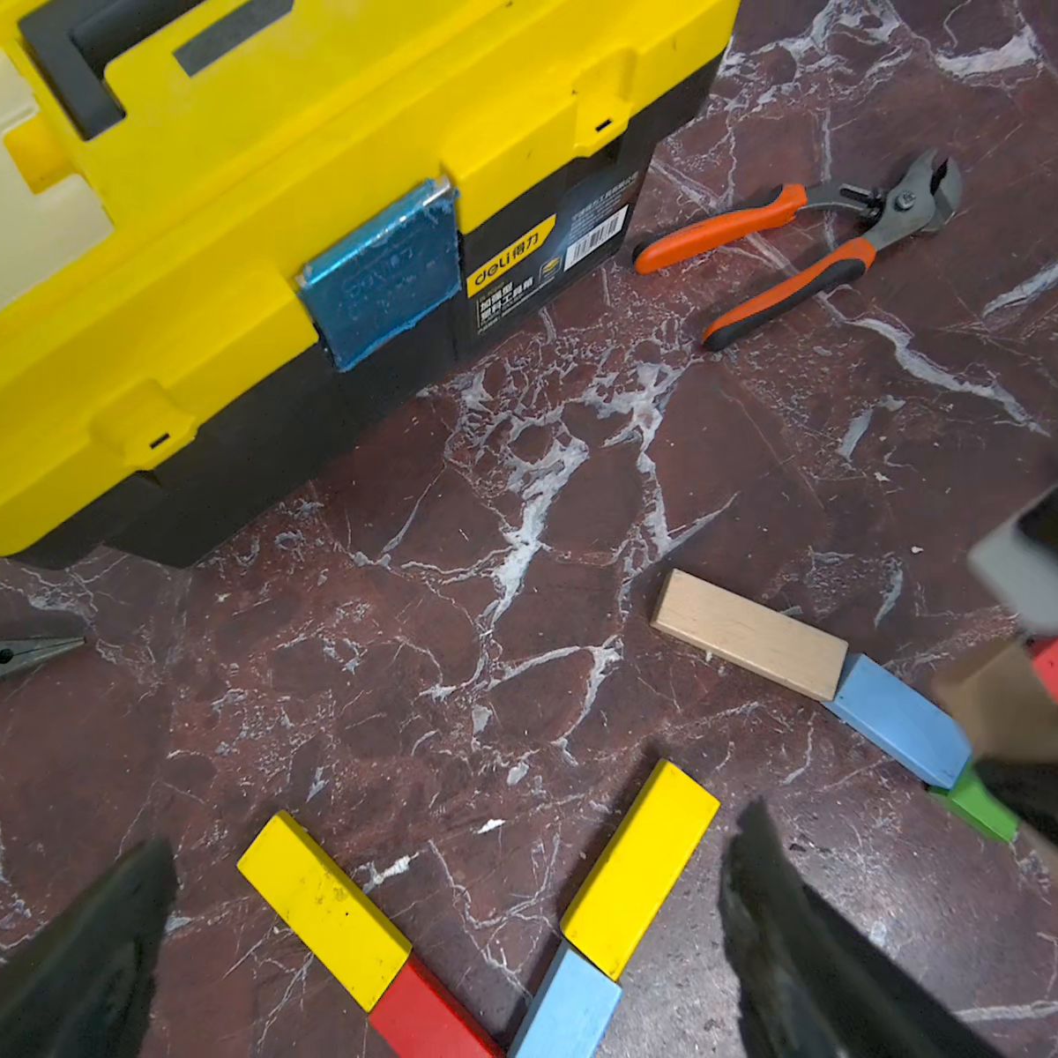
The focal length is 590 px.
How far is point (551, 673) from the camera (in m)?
0.319
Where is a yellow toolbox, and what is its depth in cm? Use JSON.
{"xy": [153, 233], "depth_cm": 18.7}
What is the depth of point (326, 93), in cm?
19.5
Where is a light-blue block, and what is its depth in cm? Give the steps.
Pixel: (905, 725)
Edges: (881, 747), (921, 695)
Size in pixels = √((921 − 881)² + (747 − 695)²) = 66 px
True size ≈ 3.1 cm
Distance from the camera = focal length × true size / size in pixels = 590 × 3.1 / 66 = 27.7 cm
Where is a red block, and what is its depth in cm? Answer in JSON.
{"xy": [423, 1023], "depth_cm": 27.2}
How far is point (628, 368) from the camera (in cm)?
35.7
